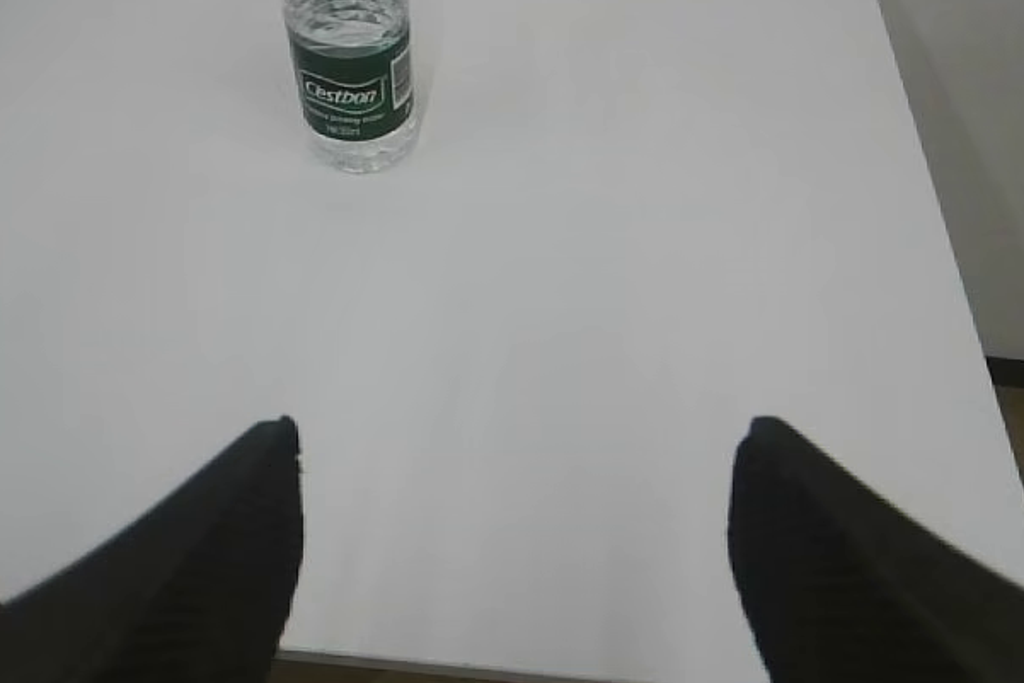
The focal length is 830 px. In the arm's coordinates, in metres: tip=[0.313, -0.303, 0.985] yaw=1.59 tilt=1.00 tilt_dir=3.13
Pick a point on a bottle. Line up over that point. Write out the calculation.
Bottle: pixel (350, 38)
Going straight down, the gripper lands at: (474, 672)
Error right in the image ≈ -0.061 m
Error up in the image ≈ 0.258 m
Image right, in the arm's axes = (cos(yaw), sin(yaw)) = (cos(1.59), sin(1.59)) = (-0.019, 1.000)
Image up, in the arm's axes = (-sin(yaw), cos(yaw)) = (-1.000, -0.019)
Move = error right × image right + error up × image up = -0.061 × (-0.019, 1.000) + 0.258 × (-1.000, -0.019) = (-0.257, -0.066) m
New position = tip + move = (0.313, -0.303) + (-0.257, -0.066) = (0.056, -0.369) m
Length of the move = √((-0.257)² + (-0.066)²) = 0.265 m
Lined up before moving (within 0.02 m)? 0.265 ≥ 0.02, so no
